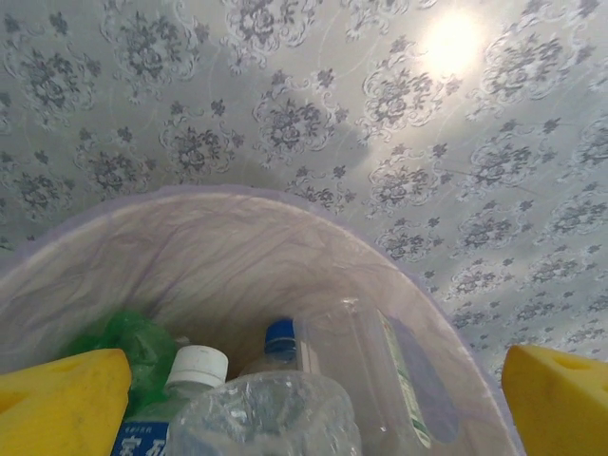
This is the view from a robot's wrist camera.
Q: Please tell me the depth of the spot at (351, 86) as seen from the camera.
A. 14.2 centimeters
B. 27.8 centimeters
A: B
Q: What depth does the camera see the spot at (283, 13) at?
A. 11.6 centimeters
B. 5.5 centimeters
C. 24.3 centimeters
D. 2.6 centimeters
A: C
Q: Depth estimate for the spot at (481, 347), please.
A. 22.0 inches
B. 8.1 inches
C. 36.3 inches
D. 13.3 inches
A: A
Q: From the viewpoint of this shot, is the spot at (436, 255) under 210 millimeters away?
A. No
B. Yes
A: A
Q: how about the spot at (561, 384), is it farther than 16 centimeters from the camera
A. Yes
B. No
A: B
